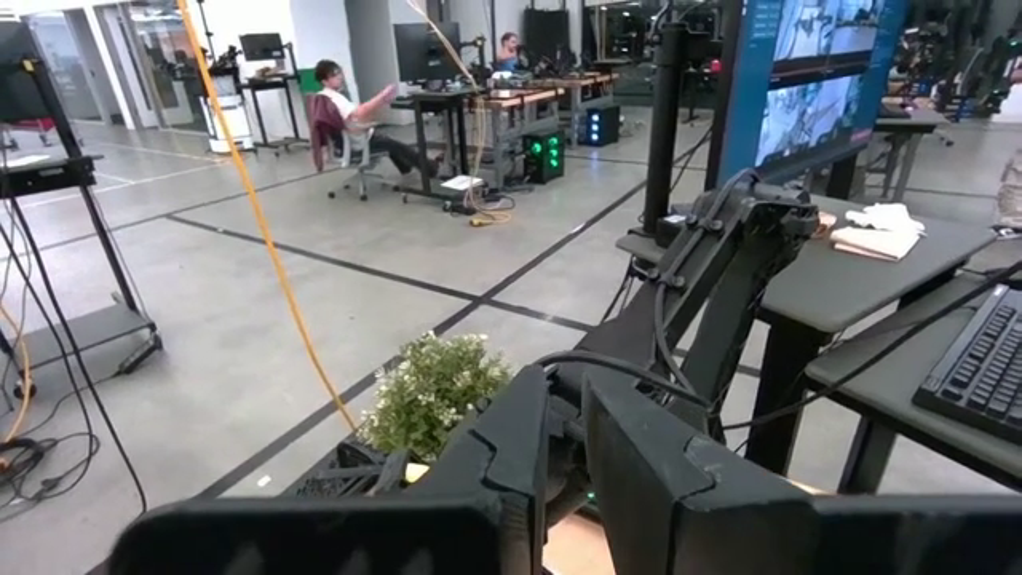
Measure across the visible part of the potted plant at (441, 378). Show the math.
Actual span ~ 17.0 cm
Opposite edges: (377, 448), (481, 335)
Apparent span = sqrt((481 - 377)**2 + (448 - 335)**2) = 154 px
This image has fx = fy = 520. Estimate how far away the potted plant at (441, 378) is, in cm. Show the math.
Distance from the camera = focal length * actual span / apparent span = 520 * 17.0 / 154 = 57.4 cm
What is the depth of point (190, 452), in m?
1.977
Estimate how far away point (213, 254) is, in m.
3.732
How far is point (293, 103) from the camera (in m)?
6.349
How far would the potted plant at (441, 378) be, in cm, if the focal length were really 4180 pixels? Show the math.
Distance from the camera = focal length * actual span / apparent span = 4180 * 17.0 / 154 = 461.4 cm
